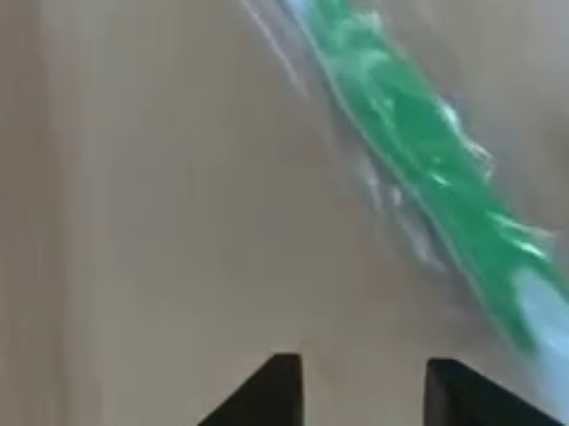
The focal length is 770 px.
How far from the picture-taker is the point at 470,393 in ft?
0.29

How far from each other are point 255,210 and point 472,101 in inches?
1.46

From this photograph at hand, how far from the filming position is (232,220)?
0.406ft

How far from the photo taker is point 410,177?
119mm

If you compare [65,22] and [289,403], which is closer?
[289,403]

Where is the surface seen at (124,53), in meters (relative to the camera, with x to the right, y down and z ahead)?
(-0.025, -0.024, 0.121)

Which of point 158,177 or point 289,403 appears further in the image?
point 158,177

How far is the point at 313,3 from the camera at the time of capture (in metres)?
0.12

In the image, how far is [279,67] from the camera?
118 millimetres

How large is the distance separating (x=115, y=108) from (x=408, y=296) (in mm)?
55

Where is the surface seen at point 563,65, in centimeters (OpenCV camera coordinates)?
(4.1, -2.1, 11.3)

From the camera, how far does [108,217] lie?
12.6 cm

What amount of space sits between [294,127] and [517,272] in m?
0.04

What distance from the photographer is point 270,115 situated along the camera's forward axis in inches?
4.71

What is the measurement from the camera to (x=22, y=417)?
0.14 m

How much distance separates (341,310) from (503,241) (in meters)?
0.03

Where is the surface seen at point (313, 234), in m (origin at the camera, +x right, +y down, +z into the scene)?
(0.005, 0.004, 0.122)

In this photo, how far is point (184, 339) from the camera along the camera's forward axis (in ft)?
0.42

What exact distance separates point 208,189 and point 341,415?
0.04 metres

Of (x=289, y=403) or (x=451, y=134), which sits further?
(x=451, y=134)

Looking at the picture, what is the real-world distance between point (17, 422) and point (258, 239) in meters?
0.06
